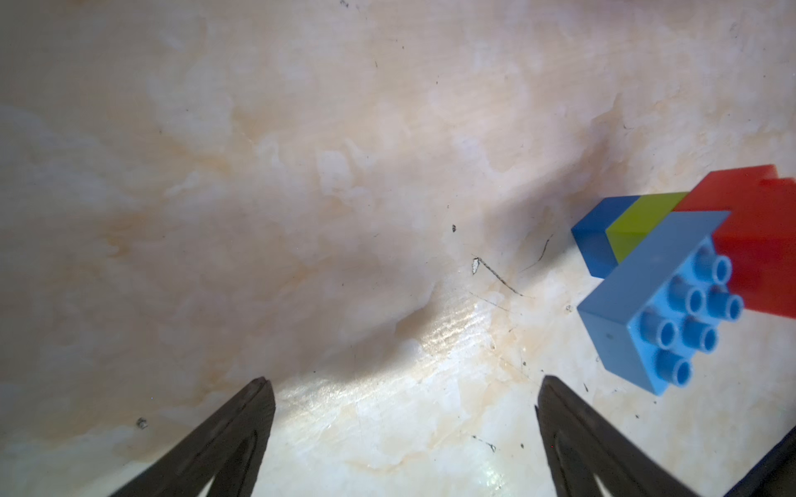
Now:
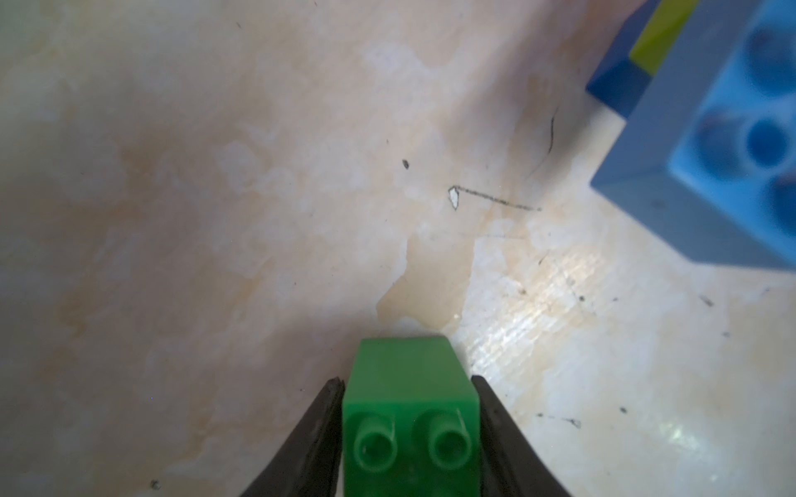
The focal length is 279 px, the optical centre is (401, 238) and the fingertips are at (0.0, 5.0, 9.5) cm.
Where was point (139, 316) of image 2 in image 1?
[191, 262]
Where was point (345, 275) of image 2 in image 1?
[383, 292]
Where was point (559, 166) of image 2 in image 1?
[541, 272]
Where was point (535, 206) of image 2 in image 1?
[520, 292]
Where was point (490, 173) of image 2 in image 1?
[502, 258]
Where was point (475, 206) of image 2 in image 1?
[486, 276]
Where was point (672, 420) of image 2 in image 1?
[545, 459]
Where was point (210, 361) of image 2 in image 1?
[244, 324]
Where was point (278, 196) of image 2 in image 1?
[355, 210]
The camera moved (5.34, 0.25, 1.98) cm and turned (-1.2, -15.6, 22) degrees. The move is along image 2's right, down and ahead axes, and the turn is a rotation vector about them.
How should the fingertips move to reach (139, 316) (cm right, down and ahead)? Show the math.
Match in image 1: (191, 262)
Lens distortion: small
With the camera's turn undone = (191, 262) rotated by (1.2, 15.6, -22) degrees = (310, 306)
Disparity in x = 310 - 139 = 171 px
Pixels from centre = 310 - 401 = -91 px
Depth = (focal length * move right - pixels from centre * move ahead) / disparity = (279 * 5.34 - (-91) * 1.98) / 171 = (1489.86 - (-180.18)) / 171 = 1670.04 / 171 = 9.8 cm
Right of the camera = (x - centre x) * depth / focal length = (139 - 401) * 9.8 / 279 = -9.2 cm
Down from the camera = (y - centre y) * depth / focal length = (316 - 238) * 9.8 / 279 = 2.7 cm
Offset = (right, down, depth) - fingertips = (-9.2, 2.7, 9.8) - (0.0, 5.0, 9.5) = (-9.2, -2.3, 0.3) cm
Between the fingers? no
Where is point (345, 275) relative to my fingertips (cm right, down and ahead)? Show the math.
Match in image 1: (383, 292)
Lens distortion: small
With the camera's turn undone = (383, 292) rotated by (1.2, 15.6, -22) degrees = (479, 276)
Disparity in x = 479 - 345 = 134 px
Pixels from centre = 479 - 401 = 78 px
Depth = (focal length * move right - pixels from centre * move ahead) / disparity = (279 * 5.34 - 78 * 1.98) / 134 = (1489.86 - 154.44) / 134 = 1335.42 / 134 = 10.0 cm
Right of the camera = (x - centre x) * depth / focal length = (345 - 401) * 10.0 / 279 = -2.0 cm
Down from the camera = (y - centre y) * depth / focal length = (275 - 238) * 10.0 / 279 = 1.3 cm
Offset = (right, down, depth) - fingertips = (-2.0, 1.3, 10.0) - (0.0, 5.0, 9.5) = (-2.0, -3.7, 0.5) cm
Between the fingers? no
